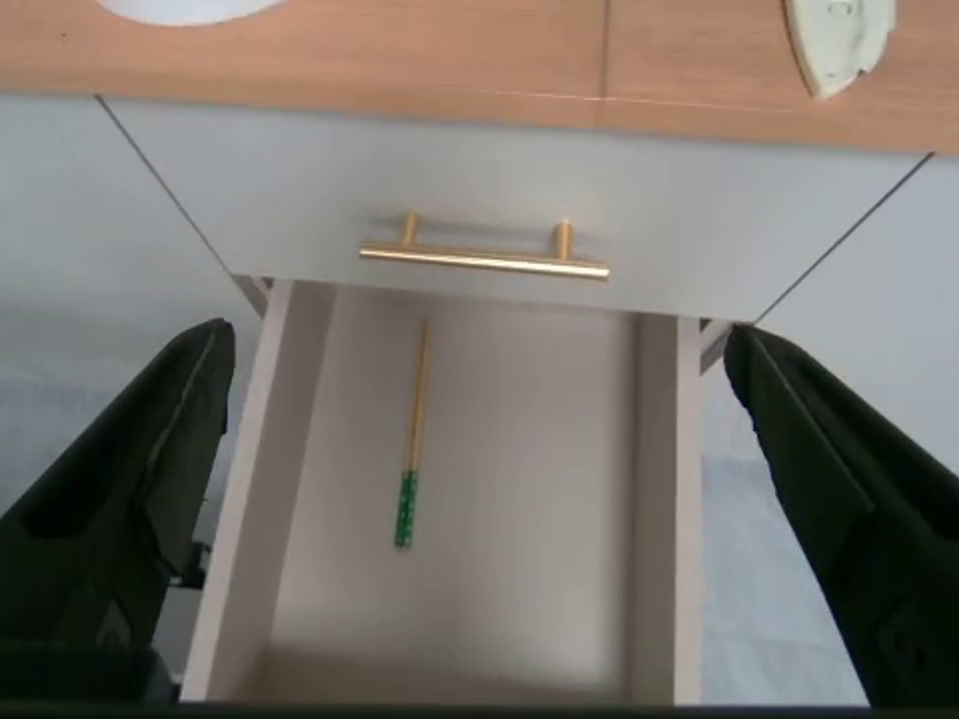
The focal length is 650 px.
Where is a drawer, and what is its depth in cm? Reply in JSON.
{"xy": [534, 608], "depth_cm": 59.6}
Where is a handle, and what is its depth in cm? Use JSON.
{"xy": [556, 266], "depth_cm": 41.5}
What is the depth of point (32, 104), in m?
0.355
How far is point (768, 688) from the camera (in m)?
0.914
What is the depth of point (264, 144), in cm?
37.1
